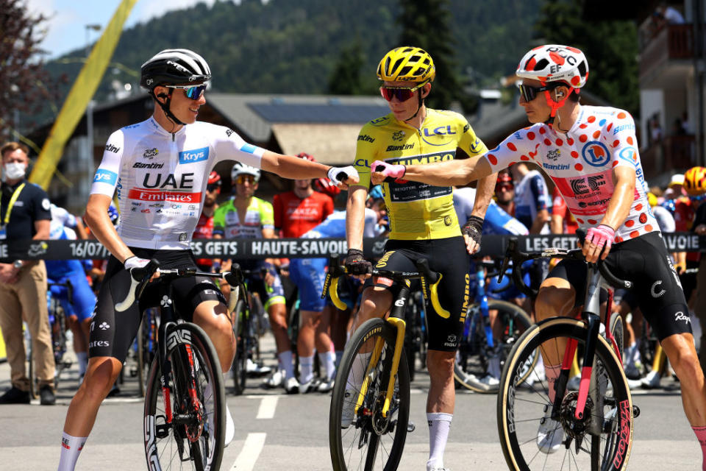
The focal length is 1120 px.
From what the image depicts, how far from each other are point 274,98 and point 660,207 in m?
64.7

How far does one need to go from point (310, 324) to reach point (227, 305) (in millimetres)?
4942

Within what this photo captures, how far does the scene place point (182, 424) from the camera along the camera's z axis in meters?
5.52

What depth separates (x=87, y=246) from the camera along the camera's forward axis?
39.3 feet

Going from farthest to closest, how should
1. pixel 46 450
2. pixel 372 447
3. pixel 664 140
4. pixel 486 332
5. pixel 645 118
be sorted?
pixel 645 118
pixel 664 140
pixel 486 332
pixel 46 450
pixel 372 447

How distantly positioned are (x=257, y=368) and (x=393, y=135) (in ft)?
21.5

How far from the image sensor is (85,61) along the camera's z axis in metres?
20.4

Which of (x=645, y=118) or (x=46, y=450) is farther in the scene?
(x=645, y=118)

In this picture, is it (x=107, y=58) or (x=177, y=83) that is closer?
(x=177, y=83)

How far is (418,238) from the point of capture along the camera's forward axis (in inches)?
253

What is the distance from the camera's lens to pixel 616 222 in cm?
552

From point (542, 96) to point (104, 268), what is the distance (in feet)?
26.8

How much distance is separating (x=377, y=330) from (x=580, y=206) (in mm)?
1341

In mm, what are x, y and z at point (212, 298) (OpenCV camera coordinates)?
(-732, 327, 5809)

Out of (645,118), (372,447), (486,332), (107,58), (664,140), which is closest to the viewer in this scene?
(372,447)

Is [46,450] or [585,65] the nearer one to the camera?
[585,65]

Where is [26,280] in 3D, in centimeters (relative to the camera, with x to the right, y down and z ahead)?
(-318, 43, 1089)

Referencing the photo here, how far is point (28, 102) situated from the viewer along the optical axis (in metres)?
23.6

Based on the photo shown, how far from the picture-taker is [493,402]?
10.3 m

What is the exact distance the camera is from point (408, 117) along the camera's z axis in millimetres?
6488

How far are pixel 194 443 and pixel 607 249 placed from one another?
7.28ft

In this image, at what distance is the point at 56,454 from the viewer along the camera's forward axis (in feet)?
24.7

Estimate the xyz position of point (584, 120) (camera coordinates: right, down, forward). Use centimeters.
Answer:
(124, -62, 600)
